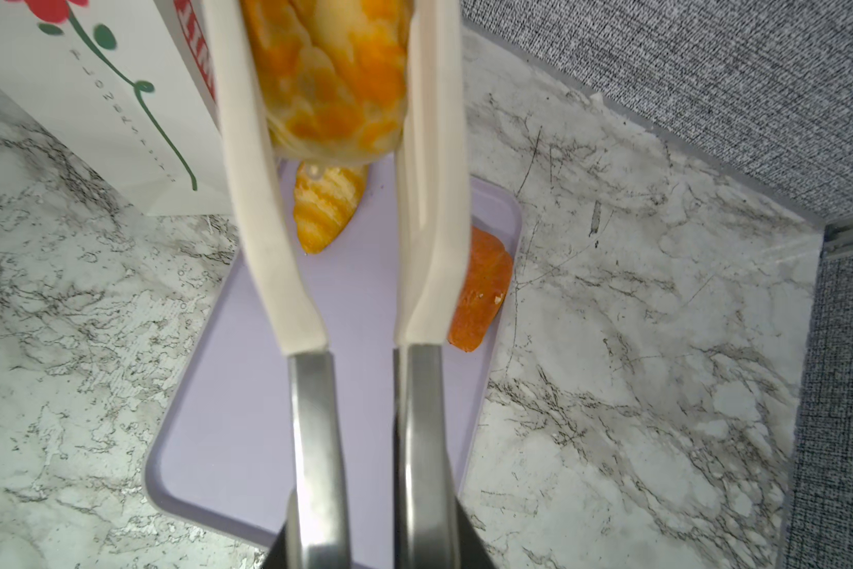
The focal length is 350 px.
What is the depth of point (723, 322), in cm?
40.0
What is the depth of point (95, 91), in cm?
21.5
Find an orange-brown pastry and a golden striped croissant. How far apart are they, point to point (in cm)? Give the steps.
Orange-brown pastry: pixel (490, 263), depth ≈ 32.9 cm
Golden striped croissant: pixel (328, 196), depth ≈ 32.5 cm
Gap across the image ≈ 16.3 cm
Depth gap = 32.9 - 32.5 = 0.4 cm
Total distance = √(gap across the image² + depth gap²) = √(16.3² + 0.4²) = 16.3 cm
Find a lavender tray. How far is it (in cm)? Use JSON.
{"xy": [218, 468], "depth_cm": 30.4}
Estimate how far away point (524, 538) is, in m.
0.325
